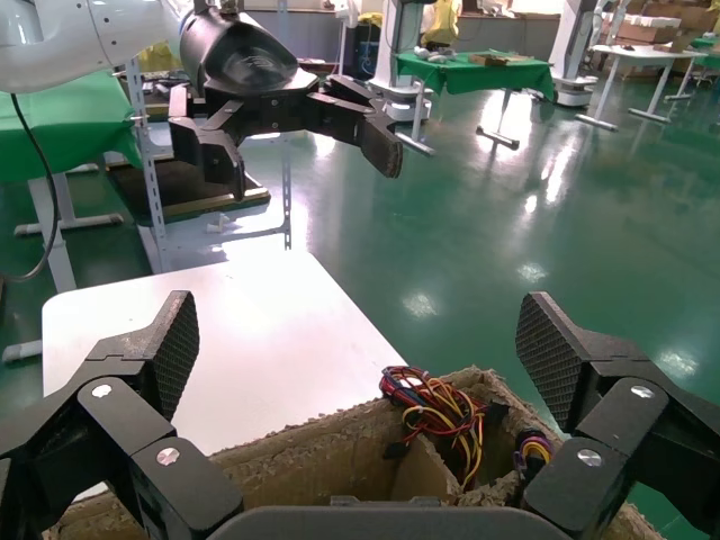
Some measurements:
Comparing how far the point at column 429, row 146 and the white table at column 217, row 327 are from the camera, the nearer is the white table at column 217, row 327.
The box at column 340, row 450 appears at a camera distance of 1.4 feet.
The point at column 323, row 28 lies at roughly 17.1 feet from the camera.
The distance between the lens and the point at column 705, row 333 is 7.1 feet.
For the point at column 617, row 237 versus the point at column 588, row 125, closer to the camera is the point at column 617, row 237.
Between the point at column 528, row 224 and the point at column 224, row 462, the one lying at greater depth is the point at column 528, row 224.
